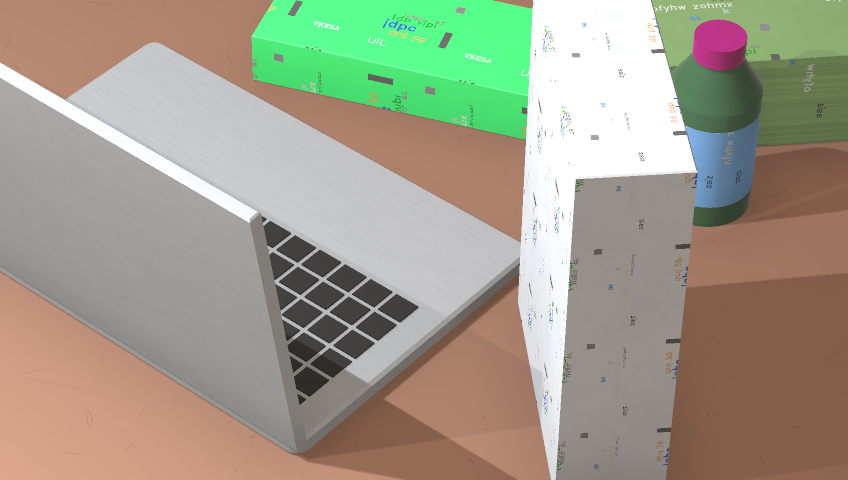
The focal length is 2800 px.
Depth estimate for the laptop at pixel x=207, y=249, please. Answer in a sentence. From the viewpoint of this photo, the laptop at pixel x=207, y=249 is 1.40 meters away.
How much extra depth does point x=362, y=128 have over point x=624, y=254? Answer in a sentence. The offset in depth of point x=362, y=128 relative to point x=624, y=254 is 0.34 meters.
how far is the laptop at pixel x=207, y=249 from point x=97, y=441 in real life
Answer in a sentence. Point x=97, y=441 and the laptop at pixel x=207, y=249 are 0.16 meters apart.
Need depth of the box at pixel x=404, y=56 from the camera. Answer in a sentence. Measured from the camera, the box at pixel x=404, y=56 is 1.69 meters away.
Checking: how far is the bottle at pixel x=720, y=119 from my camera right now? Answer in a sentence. The depth of the bottle at pixel x=720, y=119 is 1.58 meters.
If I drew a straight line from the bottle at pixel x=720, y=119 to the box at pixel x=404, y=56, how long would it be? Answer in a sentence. The real-world distance between the bottle at pixel x=720, y=119 and the box at pixel x=404, y=56 is approximately 0.22 meters.
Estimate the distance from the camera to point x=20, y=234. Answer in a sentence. Point x=20, y=234 appears at a camera distance of 1.54 meters.
